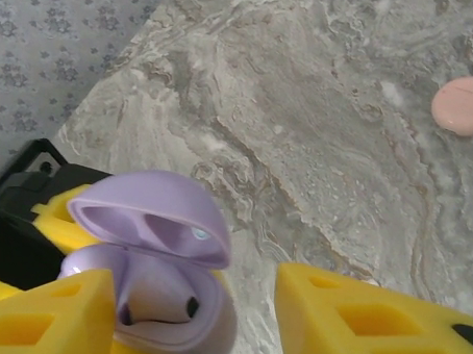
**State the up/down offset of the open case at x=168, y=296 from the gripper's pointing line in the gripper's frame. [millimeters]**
down by 5 mm

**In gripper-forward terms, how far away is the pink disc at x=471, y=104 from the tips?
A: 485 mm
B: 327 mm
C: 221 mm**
C

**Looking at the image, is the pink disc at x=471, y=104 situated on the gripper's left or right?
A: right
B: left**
A

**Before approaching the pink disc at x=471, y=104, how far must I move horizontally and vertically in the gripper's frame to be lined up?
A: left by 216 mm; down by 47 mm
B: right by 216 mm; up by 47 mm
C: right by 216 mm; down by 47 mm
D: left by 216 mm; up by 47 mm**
C

